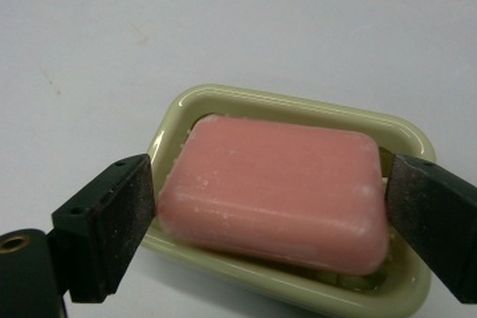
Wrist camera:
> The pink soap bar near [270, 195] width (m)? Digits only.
0.052
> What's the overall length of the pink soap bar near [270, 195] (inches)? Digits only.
2.9
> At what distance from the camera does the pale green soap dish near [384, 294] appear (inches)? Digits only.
3.9
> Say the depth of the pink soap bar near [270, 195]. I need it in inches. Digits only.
4.1
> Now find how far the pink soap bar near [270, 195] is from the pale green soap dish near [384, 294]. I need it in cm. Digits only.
5.1
